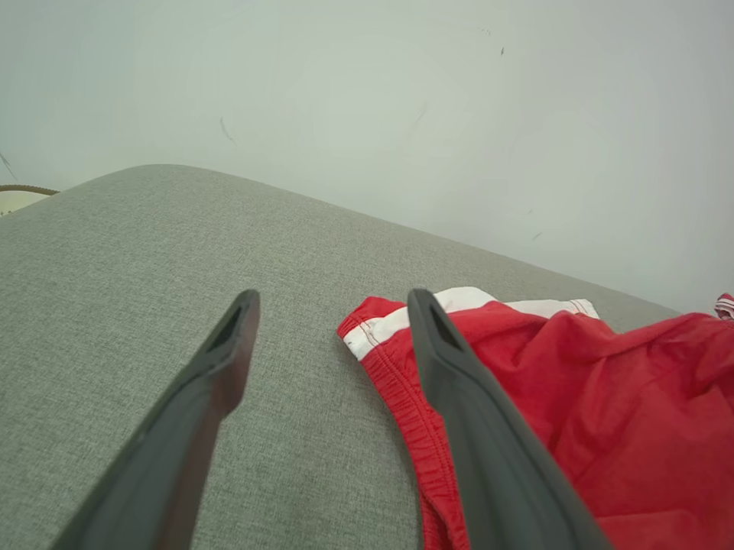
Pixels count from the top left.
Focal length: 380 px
The surface at x=479, y=84 or the surface at x=58, y=281: which one is nearer the camera?
Answer:
the surface at x=58, y=281
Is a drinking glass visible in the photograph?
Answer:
No, it is not.
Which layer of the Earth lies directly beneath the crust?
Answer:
The mantle lies directly beneath the Earth's crust.
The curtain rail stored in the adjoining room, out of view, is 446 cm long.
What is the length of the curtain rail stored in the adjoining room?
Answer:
446 cm
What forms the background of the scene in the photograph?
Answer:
A pale, plain wall with a few small marks forms the background.
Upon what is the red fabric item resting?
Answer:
The red fabric item is resting on a grey, fabric-textured surface.
